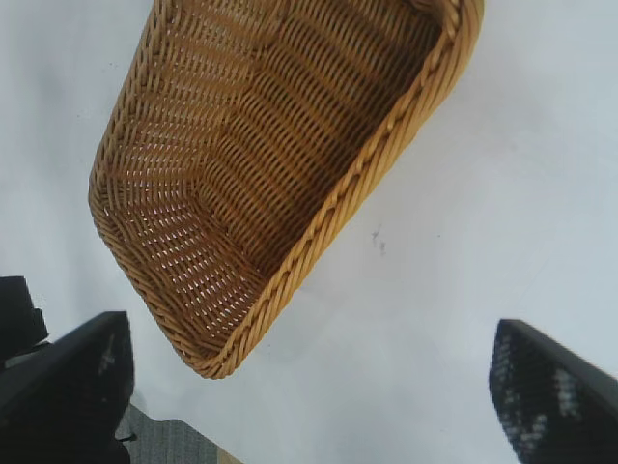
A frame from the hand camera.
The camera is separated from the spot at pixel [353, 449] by 37.8 cm.
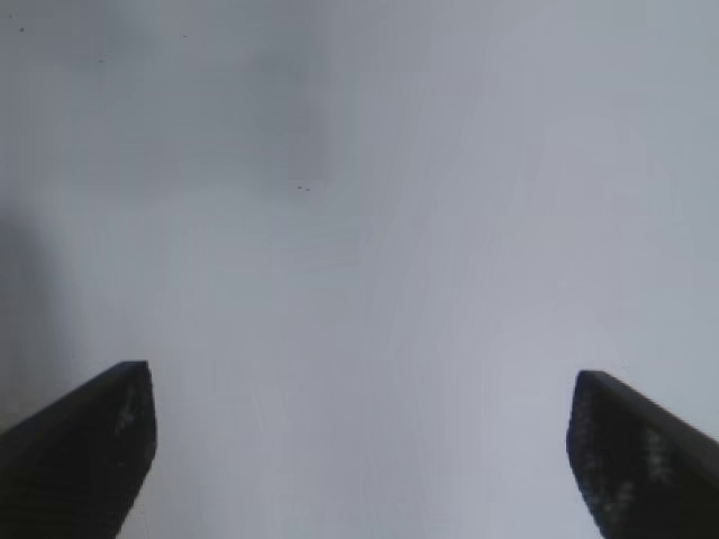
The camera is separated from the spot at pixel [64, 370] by 27.7 cm.
